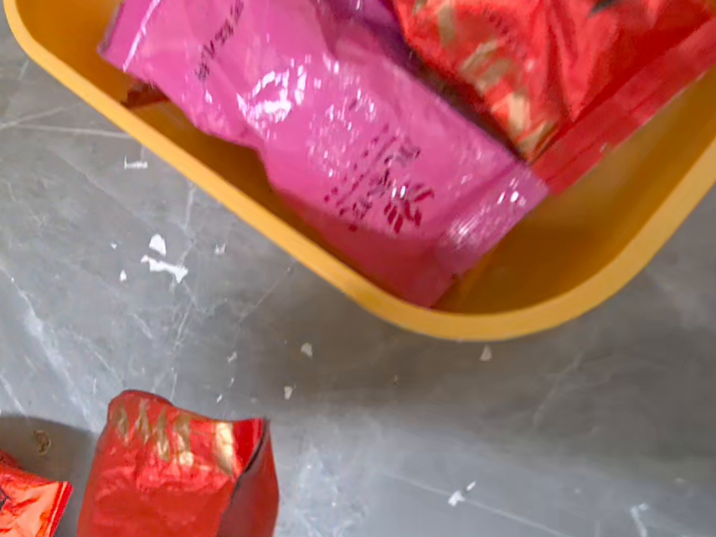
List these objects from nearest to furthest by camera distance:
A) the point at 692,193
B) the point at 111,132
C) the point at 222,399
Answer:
1. the point at 692,193
2. the point at 222,399
3. the point at 111,132

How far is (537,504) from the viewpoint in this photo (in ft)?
0.700

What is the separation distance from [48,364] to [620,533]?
0.232 metres

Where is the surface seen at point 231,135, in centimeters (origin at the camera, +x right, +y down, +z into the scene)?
(-4.1, -4.0, 18.1)

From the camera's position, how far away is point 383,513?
8.48 inches

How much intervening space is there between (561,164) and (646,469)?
0.101m

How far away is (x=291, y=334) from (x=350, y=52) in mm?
105

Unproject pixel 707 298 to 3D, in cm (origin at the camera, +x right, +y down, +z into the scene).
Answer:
(10.8, 1.1, 22.3)

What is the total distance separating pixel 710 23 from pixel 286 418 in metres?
0.168

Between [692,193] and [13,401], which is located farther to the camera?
[13,401]

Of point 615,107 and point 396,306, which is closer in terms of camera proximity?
point 396,306

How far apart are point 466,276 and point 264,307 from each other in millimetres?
78

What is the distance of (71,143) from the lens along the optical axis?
10.23 inches

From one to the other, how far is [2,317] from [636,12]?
263mm

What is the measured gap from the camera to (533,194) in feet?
0.637

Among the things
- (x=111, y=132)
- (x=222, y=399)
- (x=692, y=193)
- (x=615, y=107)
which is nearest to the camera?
(x=692, y=193)

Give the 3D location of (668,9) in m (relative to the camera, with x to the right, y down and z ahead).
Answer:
(0.073, -0.059, 0.174)

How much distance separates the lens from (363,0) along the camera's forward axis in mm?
195

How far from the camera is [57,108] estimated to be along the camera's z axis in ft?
0.868

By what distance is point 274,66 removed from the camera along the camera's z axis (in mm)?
168

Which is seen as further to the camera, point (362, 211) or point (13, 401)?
point (13, 401)

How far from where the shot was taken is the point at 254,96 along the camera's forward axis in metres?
0.170

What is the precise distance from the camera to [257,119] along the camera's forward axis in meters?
0.172
